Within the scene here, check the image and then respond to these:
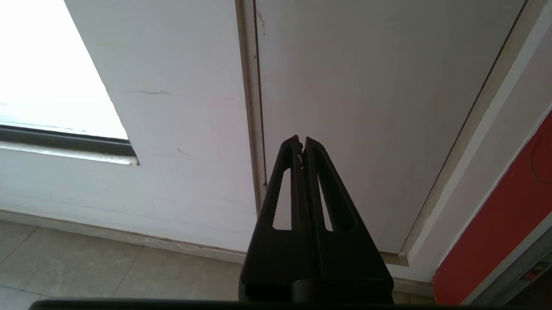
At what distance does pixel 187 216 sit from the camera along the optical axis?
1083 mm

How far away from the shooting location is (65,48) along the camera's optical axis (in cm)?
78.5

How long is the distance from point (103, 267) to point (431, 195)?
133.5 cm

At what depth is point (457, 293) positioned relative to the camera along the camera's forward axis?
823 mm

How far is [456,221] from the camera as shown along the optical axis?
0.811 metres

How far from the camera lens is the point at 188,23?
0.597 m

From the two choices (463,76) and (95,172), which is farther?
(95,172)

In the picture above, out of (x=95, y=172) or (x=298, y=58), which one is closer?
(x=298, y=58)

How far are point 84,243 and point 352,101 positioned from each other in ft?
4.524

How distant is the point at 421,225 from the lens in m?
0.893

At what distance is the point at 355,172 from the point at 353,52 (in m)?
0.351

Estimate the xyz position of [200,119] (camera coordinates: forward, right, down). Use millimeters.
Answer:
(760, -208, -105)

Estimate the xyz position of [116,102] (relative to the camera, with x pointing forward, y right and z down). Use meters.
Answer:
(0.780, -0.450, -0.154)

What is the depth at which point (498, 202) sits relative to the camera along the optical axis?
26.70 inches

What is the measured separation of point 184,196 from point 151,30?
0.574m

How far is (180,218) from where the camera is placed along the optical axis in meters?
1.107

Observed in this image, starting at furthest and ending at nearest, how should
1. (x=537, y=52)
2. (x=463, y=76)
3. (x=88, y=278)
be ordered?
(x=88, y=278) > (x=463, y=76) > (x=537, y=52)

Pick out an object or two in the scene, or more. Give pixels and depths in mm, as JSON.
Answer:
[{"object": "white panel", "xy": [367, 107], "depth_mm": 673}]
